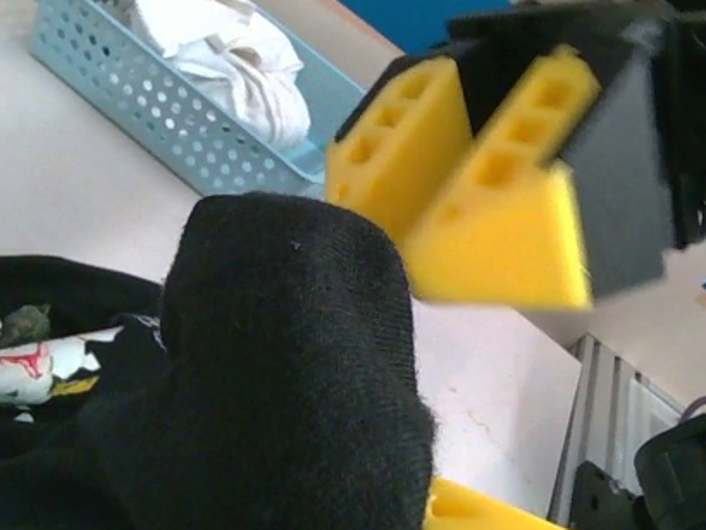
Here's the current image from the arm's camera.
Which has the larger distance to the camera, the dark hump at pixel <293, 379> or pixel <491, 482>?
Pixel <491, 482>, by depth.

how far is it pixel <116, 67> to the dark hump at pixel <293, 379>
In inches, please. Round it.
Straight line: 21 inches.

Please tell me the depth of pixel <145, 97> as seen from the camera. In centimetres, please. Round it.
The camera is 55 centimetres from pixel <145, 97>.

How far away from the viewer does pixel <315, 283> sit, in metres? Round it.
That's 0.08 metres.

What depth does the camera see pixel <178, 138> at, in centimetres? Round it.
Estimated at 55 centimetres.

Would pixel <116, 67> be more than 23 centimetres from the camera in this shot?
Yes

